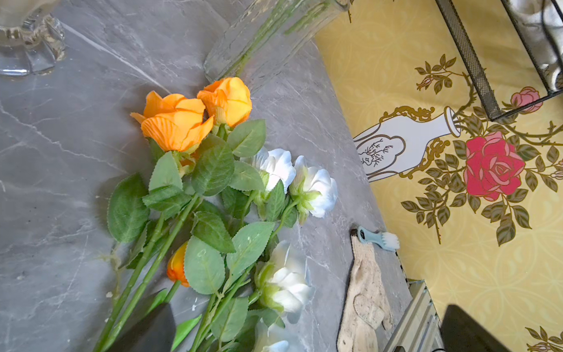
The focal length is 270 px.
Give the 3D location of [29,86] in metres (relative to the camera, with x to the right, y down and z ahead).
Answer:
(-0.208, -0.070, 0.242)

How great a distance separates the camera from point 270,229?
301mm

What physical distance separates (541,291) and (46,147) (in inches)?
30.75

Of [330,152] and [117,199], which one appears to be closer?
[117,199]

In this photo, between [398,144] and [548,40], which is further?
[398,144]

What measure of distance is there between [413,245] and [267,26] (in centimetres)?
57.7

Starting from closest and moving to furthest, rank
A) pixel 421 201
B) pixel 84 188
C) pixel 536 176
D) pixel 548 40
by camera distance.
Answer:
1. pixel 84 188
2. pixel 548 40
3. pixel 536 176
4. pixel 421 201

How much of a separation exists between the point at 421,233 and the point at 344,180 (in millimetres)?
256

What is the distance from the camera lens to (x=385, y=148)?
661 millimetres

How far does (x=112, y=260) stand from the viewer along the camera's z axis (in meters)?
0.24

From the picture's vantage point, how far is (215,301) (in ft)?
0.86

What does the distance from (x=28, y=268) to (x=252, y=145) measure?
0.21 metres

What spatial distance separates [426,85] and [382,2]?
0.728 feet

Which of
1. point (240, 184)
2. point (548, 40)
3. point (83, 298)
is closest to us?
point (83, 298)

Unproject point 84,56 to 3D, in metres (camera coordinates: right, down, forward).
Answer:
(-0.191, -0.110, 0.280)

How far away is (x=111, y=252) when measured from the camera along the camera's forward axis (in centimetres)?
24.5

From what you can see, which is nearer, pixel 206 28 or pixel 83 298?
pixel 83 298

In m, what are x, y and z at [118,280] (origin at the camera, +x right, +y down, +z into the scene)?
(-0.133, 0.080, 0.241)

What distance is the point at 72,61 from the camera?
10.65 inches

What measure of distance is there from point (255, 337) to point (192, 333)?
0.06 meters

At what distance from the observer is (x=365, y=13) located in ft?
2.14

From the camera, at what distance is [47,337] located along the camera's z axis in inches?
8.04

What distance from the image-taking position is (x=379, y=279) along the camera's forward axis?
49.5cm
